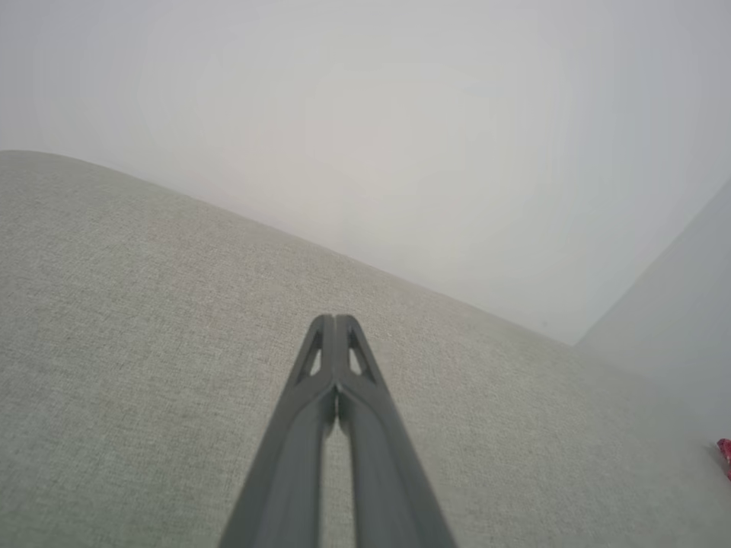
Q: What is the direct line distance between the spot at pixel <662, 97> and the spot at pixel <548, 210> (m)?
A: 0.237
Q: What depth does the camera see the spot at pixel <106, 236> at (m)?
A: 0.314
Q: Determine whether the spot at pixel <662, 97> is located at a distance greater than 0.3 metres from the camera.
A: yep
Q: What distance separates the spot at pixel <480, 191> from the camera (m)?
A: 0.647
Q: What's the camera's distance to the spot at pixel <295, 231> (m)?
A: 0.643
